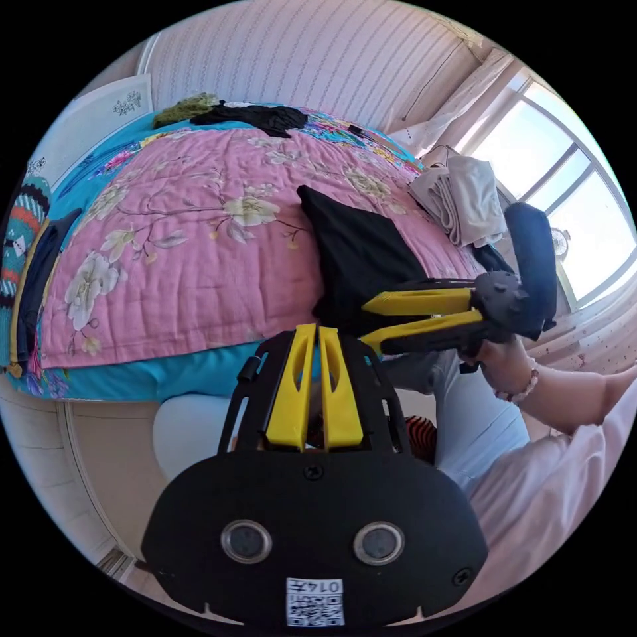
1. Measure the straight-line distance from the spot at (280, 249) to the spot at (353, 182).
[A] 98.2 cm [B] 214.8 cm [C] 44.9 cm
C
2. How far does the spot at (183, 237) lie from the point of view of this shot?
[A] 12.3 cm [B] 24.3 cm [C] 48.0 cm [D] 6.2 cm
B
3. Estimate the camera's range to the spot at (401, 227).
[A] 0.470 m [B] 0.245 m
A
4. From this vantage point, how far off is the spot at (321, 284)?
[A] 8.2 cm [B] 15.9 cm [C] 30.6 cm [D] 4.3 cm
C
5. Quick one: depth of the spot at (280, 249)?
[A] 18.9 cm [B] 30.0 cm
B
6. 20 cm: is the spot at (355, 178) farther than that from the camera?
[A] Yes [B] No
A
